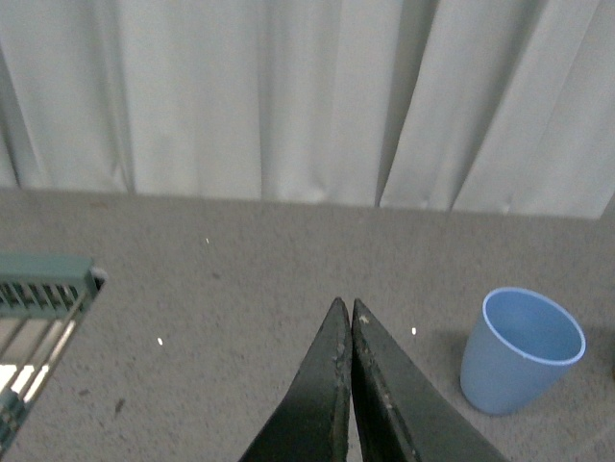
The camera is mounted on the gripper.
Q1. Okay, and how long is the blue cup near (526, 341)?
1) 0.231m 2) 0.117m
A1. 2) 0.117m

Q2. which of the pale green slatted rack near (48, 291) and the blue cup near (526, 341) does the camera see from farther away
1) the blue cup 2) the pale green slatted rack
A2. 2) the pale green slatted rack

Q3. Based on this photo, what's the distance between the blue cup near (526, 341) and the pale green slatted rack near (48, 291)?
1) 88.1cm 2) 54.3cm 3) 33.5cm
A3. 2) 54.3cm

